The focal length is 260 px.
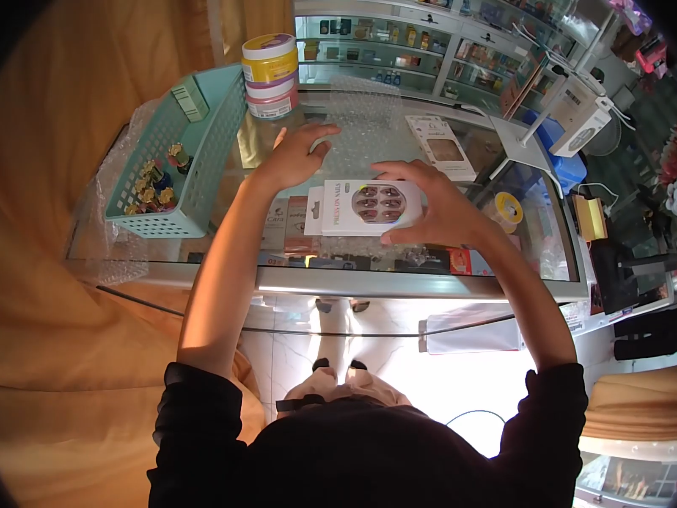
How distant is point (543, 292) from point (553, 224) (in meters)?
0.352

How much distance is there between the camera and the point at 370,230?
0.948 feet

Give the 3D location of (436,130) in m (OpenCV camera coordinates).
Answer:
(0.154, -0.200, 0.362)

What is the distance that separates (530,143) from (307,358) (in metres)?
1.226

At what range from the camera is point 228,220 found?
0.841ft

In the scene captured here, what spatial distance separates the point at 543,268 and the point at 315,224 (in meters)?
0.485

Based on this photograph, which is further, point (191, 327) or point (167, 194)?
point (167, 194)

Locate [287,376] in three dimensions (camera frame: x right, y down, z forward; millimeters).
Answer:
(-256, 595, 1160)

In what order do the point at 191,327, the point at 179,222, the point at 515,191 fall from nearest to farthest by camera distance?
the point at 191,327 → the point at 179,222 → the point at 515,191

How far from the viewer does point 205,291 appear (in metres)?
0.231

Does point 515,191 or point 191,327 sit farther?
point 515,191

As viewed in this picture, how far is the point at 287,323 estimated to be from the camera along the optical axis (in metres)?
1.252

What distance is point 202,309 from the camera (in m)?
0.225

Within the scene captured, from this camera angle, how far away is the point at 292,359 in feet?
3.923

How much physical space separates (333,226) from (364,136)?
0.554ft

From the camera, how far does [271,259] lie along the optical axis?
350 millimetres

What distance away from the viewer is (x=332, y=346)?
124.1cm

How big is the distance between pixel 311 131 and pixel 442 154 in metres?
0.195

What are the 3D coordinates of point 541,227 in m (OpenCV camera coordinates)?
(0.451, -0.069, 0.447)

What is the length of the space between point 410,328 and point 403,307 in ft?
0.394

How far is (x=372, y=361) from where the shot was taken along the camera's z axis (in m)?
1.221

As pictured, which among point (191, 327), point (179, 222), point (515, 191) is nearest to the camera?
point (191, 327)
